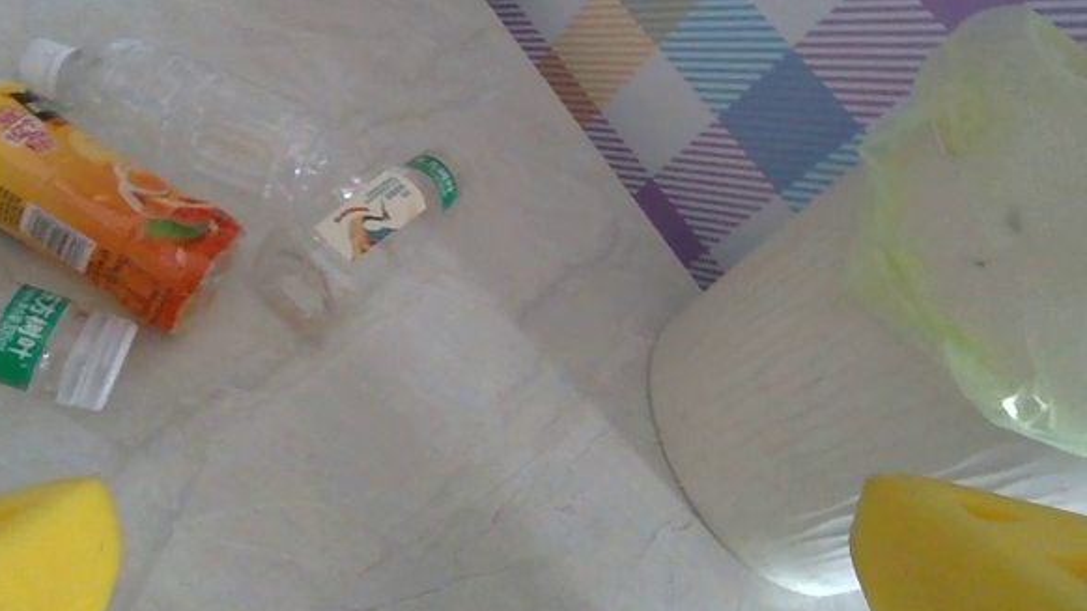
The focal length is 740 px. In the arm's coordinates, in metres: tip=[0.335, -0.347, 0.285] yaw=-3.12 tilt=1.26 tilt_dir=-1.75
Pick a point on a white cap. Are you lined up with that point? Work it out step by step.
White cap: at (98, 357)
Where the gripper would land, going straight down: below the image
Error right in the image: about -0.052 m
Error up in the image: about 0.130 m
Image right, in the arm's axes = (cos(yaw), sin(yaw)) = (cos(-3.12), sin(-3.12)) = (-1.000, -0.022)
Image up, in the arm's axes = (-sin(yaw), cos(yaw)) = (0.022, -1.000)
Move = error right * image right + error up * image up = -0.052 * (-1.000, -0.022) + 0.130 * (0.022, -1.000) = (0.055, -0.129) m
Target = tip + move = (0.335, -0.347) + (0.055, -0.129) = (0.390, -0.476) m
Distance to move = sqrt(0.055^2 + (-0.129)^2) = 0.140 m
Lined up (within 0.02 m)? 0.140 >= 0.02, so no
